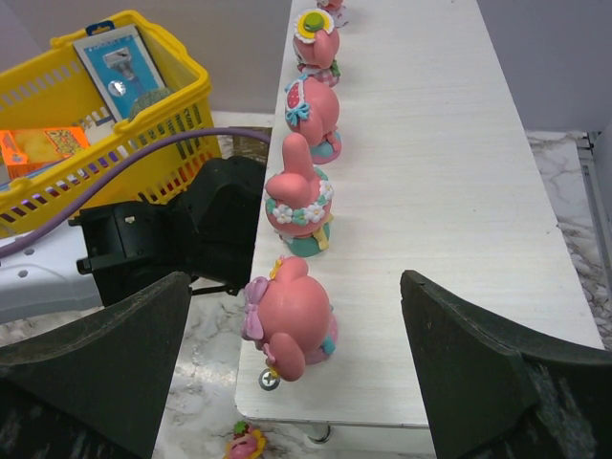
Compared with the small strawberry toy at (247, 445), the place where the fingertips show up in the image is higher.
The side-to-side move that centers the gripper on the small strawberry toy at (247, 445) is 6.9 cm left.
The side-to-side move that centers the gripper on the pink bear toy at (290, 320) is 0.2 cm left.
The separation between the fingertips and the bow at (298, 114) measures 14.0 cm.
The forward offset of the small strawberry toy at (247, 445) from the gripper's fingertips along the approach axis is 1.3 cm.
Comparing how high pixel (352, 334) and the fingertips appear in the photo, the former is lower.
